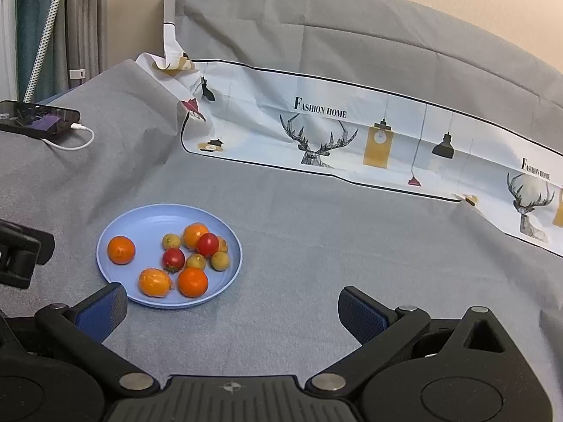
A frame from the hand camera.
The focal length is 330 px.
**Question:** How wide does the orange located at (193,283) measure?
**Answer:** The width of the orange located at (193,283) is 3.7 cm.

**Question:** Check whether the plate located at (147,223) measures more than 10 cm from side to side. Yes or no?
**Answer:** yes

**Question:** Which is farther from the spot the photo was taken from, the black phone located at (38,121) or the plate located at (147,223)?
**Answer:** Out of the black phone located at (38,121) and the plate located at (147,223), the one further from the camera is the plate.

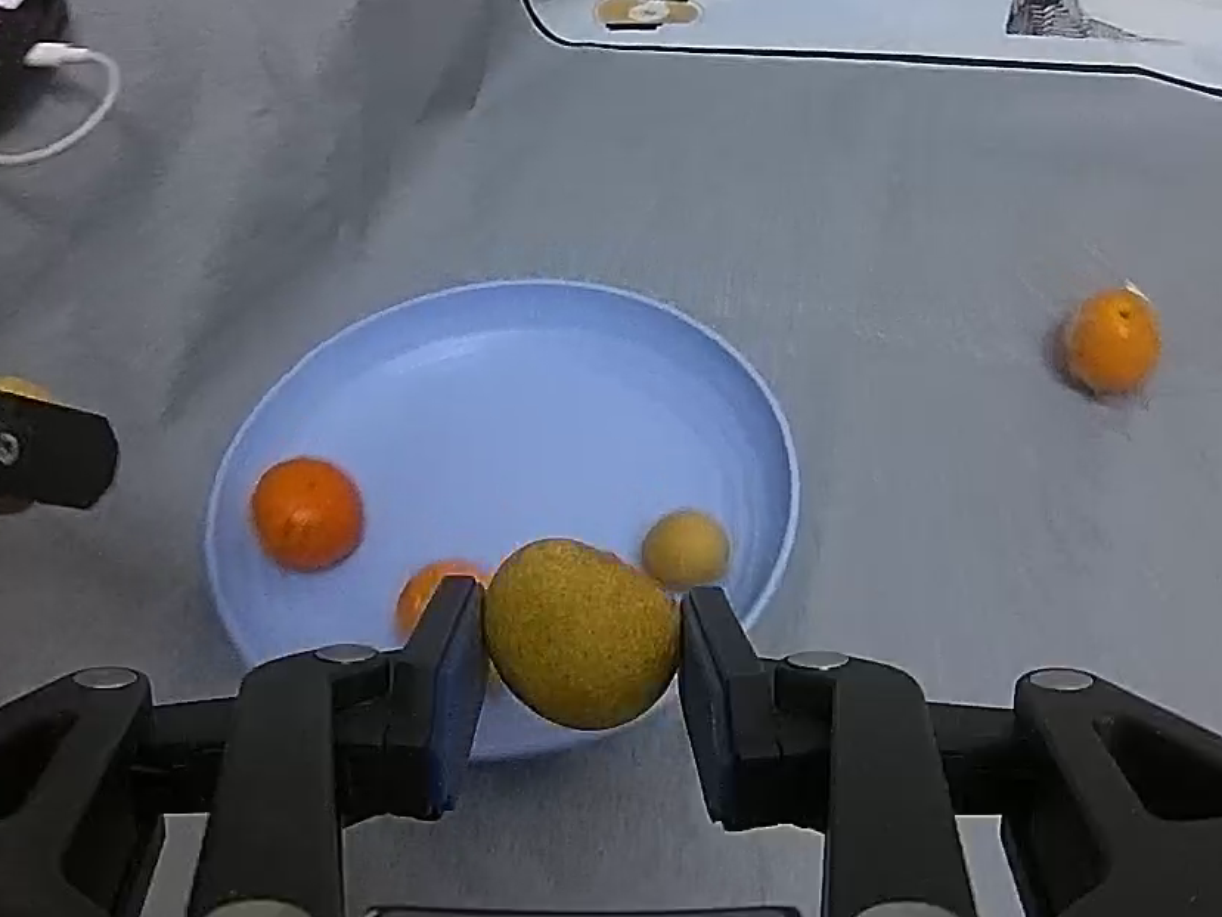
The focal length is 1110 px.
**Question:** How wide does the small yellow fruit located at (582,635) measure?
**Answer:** The width of the small yellow fruit located at (582,635) is 2.5 cm.

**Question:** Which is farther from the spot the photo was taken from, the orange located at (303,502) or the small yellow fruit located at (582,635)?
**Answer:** Out of the orange located at (303,502) and the small yellow fruit located at (582,635), the one further from the camera is the orange.

